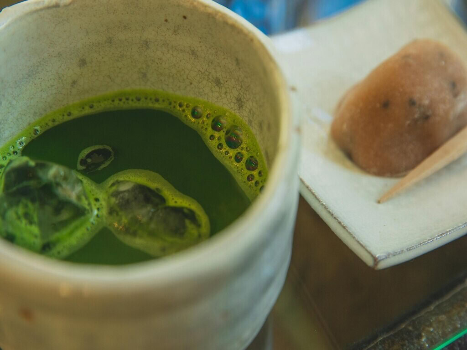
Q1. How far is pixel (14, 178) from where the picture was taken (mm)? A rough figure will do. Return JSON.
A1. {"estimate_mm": 177}

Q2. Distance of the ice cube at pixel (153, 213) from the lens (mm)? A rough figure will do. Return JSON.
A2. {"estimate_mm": 187}

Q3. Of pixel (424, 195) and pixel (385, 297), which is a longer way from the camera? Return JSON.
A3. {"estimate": "pixel (424, 195)"}

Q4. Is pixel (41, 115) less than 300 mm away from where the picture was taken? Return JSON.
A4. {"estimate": true}

